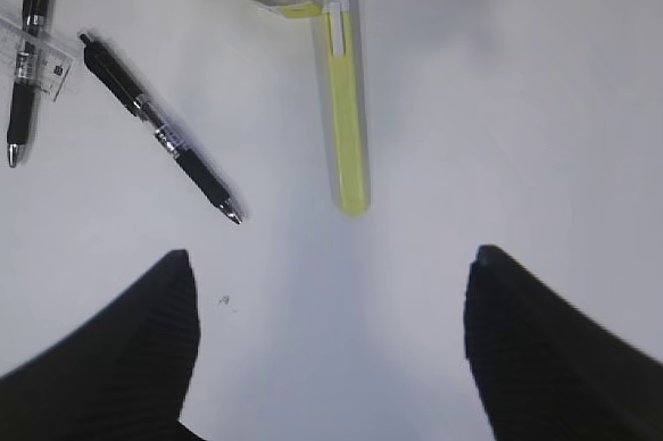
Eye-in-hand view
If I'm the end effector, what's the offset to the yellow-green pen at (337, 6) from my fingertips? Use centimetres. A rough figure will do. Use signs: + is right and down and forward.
[+1, -2, +21]
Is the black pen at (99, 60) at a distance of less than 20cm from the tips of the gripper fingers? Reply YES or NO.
NO
